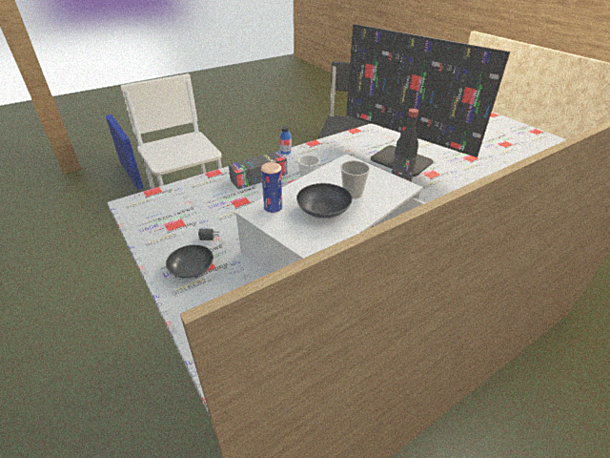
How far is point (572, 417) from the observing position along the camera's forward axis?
166.3 cm

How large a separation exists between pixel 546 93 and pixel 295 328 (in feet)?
5.85

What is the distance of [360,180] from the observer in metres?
1.10

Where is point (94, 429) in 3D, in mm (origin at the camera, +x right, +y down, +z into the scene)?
(-858, 819, 1612)

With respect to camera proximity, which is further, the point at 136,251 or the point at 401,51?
the point at 401,51

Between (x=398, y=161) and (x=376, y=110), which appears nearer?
(x=398, y=161)

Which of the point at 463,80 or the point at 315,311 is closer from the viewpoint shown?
the point at 315,311

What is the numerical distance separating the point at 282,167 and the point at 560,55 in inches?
51.57

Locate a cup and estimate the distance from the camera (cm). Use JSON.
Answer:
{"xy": [355, 181], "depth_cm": 110.4}

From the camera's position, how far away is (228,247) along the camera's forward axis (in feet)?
3.95

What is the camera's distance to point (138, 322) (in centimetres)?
203.9

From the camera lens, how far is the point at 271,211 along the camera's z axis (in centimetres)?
108.6

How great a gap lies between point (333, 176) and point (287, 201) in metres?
0.20

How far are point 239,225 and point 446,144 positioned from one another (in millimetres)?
849

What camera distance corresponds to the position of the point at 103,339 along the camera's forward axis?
195.6 cm

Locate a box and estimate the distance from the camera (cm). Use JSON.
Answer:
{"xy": [252, 169], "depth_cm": 144.2}

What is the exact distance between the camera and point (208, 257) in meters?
1.15

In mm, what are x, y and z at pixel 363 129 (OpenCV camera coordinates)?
(279, -473, 1878)

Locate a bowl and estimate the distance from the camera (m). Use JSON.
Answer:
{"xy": [324, 199], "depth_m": 1.140}

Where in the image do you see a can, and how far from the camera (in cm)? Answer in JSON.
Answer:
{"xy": [272, 187], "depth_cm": 103.7}

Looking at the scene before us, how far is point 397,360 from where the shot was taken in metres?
1.01
